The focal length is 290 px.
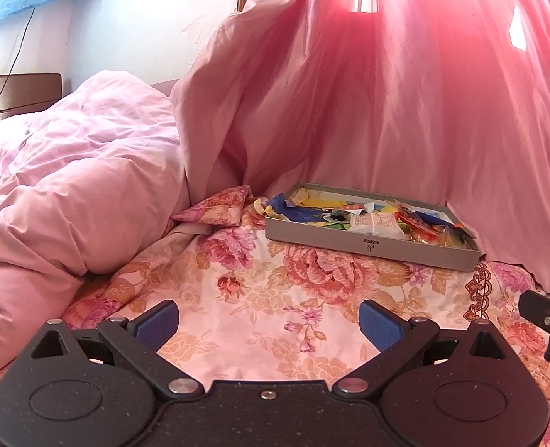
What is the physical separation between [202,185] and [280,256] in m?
0.192

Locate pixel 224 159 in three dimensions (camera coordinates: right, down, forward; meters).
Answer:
(-0.100, -0.129, 0.564)

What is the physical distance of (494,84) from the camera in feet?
1.649

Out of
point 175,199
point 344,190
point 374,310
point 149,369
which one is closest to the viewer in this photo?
point 149,369

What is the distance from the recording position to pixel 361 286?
0.413m

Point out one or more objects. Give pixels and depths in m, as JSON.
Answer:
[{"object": "floral bed sheet", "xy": [250, 295], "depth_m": 0.415}, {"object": "pink curtain", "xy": [401, 102], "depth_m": 0.525}, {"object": "shallow grey tray", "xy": [372, 244], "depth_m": 0.401}, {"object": "rumpled pink duvet", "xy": [53, 183], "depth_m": 0.304}]

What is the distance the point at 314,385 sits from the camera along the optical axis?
6.0 centimetres

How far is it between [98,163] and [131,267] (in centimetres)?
16.8

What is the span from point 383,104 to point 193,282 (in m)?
0.514

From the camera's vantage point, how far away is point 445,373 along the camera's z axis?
5.8cm

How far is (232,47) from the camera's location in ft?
1.490

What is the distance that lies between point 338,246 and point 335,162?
0.299 meters

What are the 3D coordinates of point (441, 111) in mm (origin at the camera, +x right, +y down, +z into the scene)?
(359, -243, 513)

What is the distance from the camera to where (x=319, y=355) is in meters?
0.317

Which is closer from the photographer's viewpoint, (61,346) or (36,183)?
(61,346)

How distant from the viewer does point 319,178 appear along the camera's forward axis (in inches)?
26.15

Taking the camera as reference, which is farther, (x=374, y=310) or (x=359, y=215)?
(x=359, y=215)

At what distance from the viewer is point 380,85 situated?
1.809 ft
